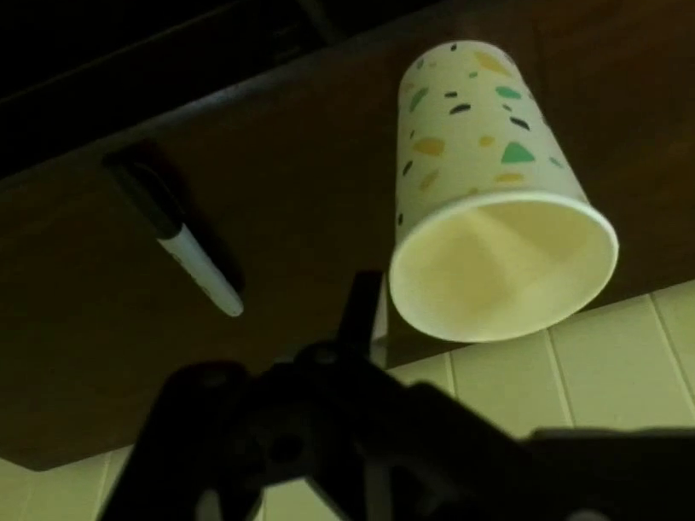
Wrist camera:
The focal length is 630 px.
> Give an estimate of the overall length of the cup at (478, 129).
120 millimetres
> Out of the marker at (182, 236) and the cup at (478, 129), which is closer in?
The cup
